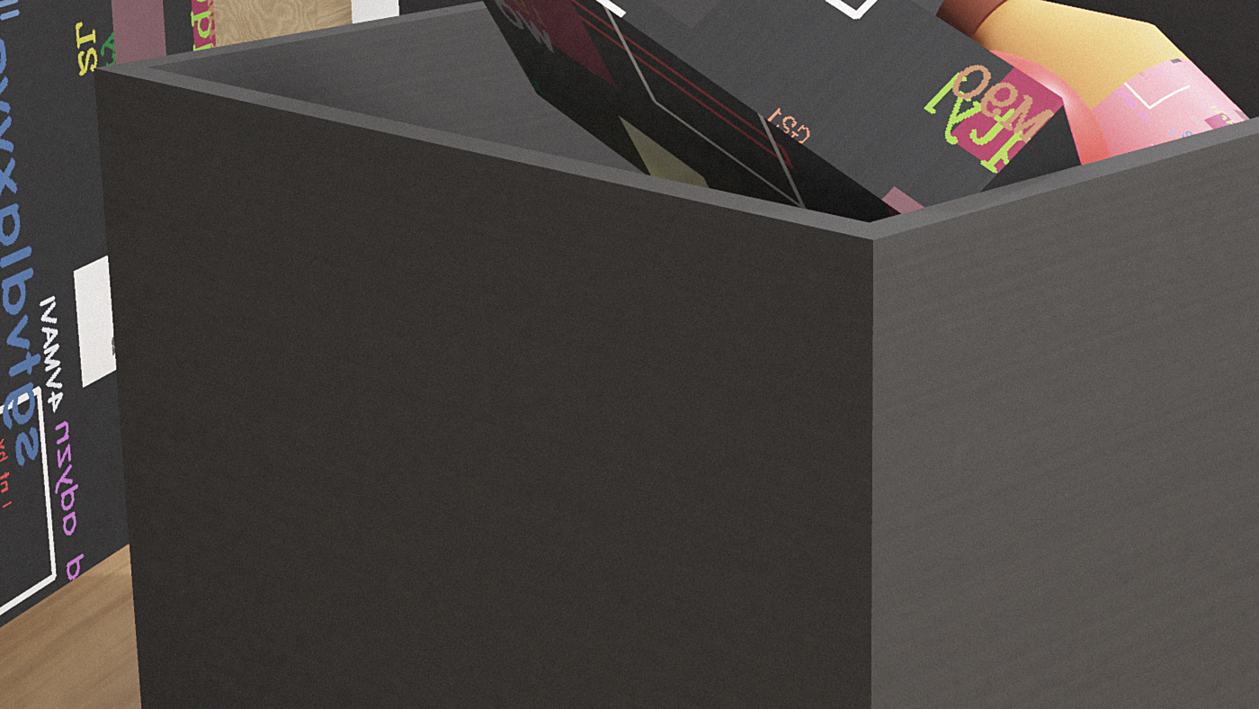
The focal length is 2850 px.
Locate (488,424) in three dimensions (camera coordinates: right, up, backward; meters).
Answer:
(-0.031, -0.015, -0.629)

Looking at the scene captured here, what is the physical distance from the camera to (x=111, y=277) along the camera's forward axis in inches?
28.68

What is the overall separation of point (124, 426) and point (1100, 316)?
10.83 inches

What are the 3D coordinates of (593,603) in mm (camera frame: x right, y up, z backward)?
(-8, -54, -616)

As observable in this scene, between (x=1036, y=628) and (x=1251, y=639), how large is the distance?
8.4cm

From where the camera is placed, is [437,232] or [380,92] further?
[380,92]

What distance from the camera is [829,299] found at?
54.4cm

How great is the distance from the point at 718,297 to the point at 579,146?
26.2cm

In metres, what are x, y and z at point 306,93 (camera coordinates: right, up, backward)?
(-0.085, 0.069, -0.750)

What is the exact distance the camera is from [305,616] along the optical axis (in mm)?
697

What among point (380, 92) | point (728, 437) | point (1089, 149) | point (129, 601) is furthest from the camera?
point (129, 601)

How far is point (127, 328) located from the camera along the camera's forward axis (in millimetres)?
728

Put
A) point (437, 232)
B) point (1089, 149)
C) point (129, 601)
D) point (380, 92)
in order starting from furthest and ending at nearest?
point (129, 601)
point (380, 92)
point (1089, 149)
point (437, 232)

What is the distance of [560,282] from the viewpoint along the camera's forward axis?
60.1 cm

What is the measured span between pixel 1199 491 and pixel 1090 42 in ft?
0.64

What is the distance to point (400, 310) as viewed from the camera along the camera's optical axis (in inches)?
25.32

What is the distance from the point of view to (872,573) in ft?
1.81

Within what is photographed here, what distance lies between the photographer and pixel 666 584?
59.7cm

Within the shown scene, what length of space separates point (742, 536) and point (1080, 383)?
3.05 inches

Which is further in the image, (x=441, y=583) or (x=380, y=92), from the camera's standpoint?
(x=380, y=92)

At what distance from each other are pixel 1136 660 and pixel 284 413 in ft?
0.69

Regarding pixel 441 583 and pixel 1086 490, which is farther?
pixel 441 583

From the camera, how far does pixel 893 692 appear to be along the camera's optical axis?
0.56m
